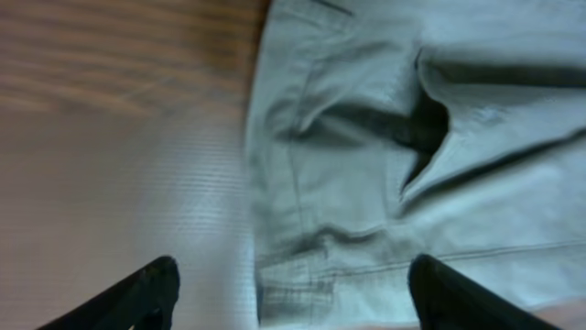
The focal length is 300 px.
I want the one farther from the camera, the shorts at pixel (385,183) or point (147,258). point (147,258)
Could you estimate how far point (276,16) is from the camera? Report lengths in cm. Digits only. 18.5
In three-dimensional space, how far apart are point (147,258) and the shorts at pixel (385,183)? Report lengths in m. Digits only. 0.184
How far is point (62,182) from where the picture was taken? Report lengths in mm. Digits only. 200
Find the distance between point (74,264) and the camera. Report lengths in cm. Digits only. 22.0
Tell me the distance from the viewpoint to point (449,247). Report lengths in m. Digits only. 0.216
